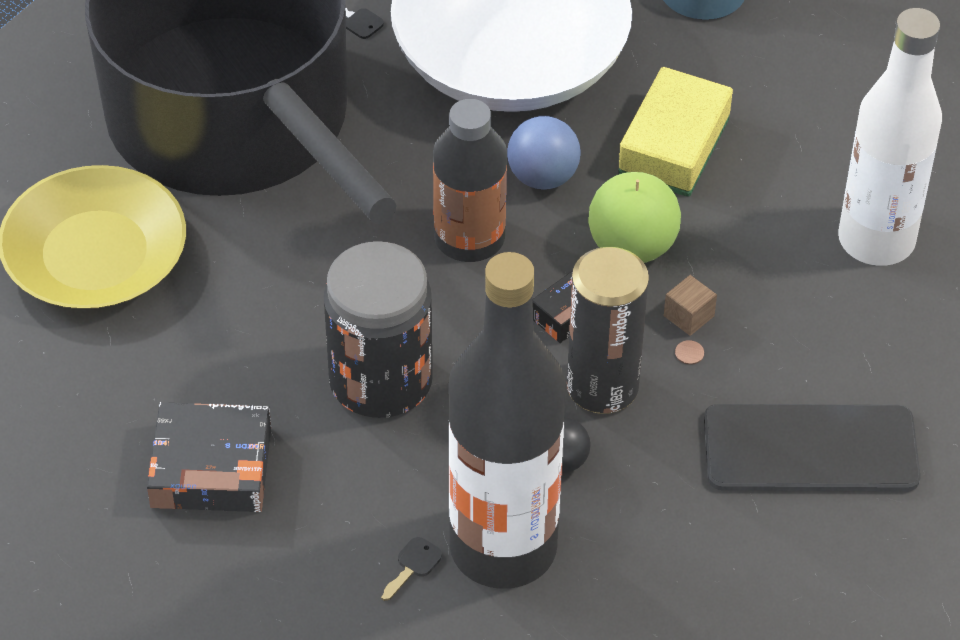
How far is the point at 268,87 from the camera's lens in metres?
1.953

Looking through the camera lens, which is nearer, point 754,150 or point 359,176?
point 359,176

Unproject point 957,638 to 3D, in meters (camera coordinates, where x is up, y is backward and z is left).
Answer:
(-0.218, -1.791, -0.327)

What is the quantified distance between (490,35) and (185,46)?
24.9 centimetres

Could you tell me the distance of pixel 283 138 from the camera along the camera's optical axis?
2.007 m

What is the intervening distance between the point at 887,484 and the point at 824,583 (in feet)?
0.307

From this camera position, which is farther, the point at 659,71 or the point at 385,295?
the point at 659,71

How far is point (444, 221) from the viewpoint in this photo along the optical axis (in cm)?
197.1

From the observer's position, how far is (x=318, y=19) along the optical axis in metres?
2.106

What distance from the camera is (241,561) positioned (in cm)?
182.7

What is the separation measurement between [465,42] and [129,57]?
0.898 feet

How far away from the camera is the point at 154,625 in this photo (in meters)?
1.794

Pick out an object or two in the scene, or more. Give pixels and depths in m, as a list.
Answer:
- pot (234, 123): 1.972 m
- can (606, 329): 1.826 m

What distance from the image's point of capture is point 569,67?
6.949ft

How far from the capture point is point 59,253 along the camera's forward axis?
199.5cm

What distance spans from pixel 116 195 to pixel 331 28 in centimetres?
22.3

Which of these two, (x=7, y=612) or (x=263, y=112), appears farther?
(x=263, y=112)

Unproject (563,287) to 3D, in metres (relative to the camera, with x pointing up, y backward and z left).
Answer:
(0.024, -1.953, -0.062)
